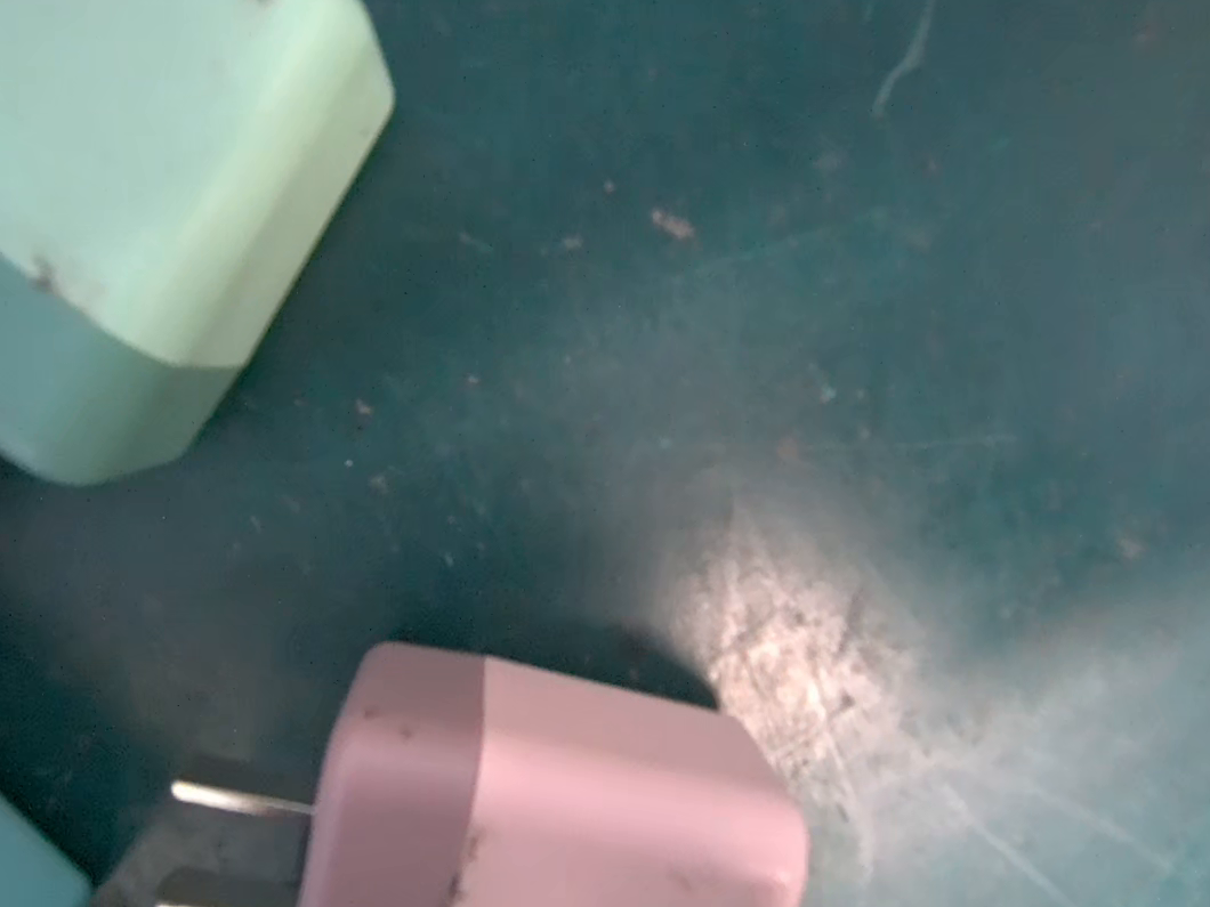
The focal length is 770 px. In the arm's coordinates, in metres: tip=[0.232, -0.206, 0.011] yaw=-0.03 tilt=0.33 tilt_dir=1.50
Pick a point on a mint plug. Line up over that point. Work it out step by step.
Mint plug: at (25, 104)
Going straight down, the gripper lands at: (517, 878)
Offset right in the image ≈ -0.038 m
Offset up in the image ≈ 0.079 m
Image right, in the arm's axes = (cos(yaw), sin(yaw)) = (cos(-0.03), sin(-0.03)) = (1.000, -0.030)
Image up, in the arm's axes = (-sin(yaw), cos(yaw)) = (0.030, 1.000)
Move = offset right × image right + offset up × image up = -0.038 × (1.000, -0.030) + 0.079 × (0.030, 1.000) = (-0.036, 0.080) m
Goal = tip + move = (0.232, -0.206) + (-0.036, 0.080) = (0.196, -0.126) m
Length of the move = √((-0.036)² + 0.080²) = 0.088 m
Lined up before moving (within 0.02 m)? 0.088 ≥ 0.02, so no
